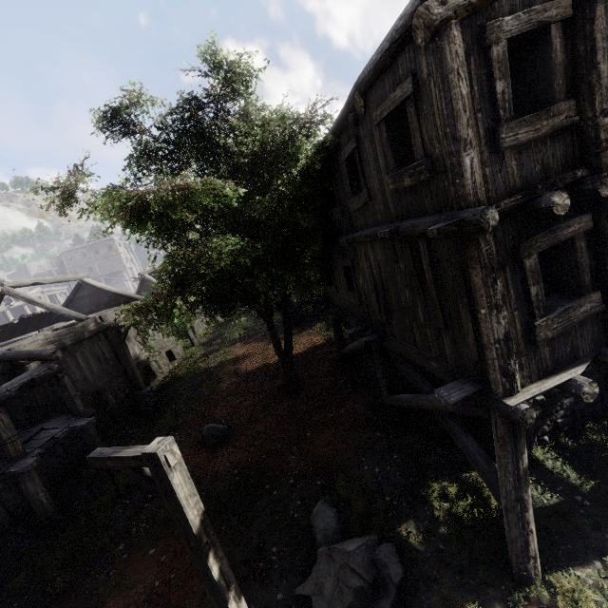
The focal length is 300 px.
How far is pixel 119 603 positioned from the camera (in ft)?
23.2

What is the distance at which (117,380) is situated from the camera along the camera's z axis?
16297mm

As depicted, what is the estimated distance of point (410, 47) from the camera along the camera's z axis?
4355mm

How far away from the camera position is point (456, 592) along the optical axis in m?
5.43

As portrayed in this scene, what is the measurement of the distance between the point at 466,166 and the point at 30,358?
1495 cm

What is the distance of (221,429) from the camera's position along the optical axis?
11.9 metres

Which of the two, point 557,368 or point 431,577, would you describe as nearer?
point 557,368

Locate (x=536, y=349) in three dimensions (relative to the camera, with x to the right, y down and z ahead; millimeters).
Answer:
(3567, 693, 4668)

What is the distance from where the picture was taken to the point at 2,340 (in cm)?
1903

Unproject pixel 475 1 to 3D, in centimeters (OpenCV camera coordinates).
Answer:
(214, -377, 379)

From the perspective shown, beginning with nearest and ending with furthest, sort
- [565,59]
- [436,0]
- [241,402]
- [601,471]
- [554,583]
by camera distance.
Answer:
[436,0] < [565,59] < [554,583] < [601,471] < [241,402]

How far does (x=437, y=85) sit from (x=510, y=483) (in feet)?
19.9

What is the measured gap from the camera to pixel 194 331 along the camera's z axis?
26.4 m

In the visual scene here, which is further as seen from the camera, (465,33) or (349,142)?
(349,142)

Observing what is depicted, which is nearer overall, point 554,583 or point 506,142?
point 506,142

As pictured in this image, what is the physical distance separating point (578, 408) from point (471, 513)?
12.6 feet

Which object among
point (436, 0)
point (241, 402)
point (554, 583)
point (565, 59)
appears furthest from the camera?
point (241, 402)

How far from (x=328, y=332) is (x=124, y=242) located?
5428 cm

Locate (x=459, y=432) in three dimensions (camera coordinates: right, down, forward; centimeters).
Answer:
(328, 272, 642)

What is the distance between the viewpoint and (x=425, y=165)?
4.64m

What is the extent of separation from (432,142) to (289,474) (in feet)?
30.1

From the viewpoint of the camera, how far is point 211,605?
648cm

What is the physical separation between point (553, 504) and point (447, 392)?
385 centimetres
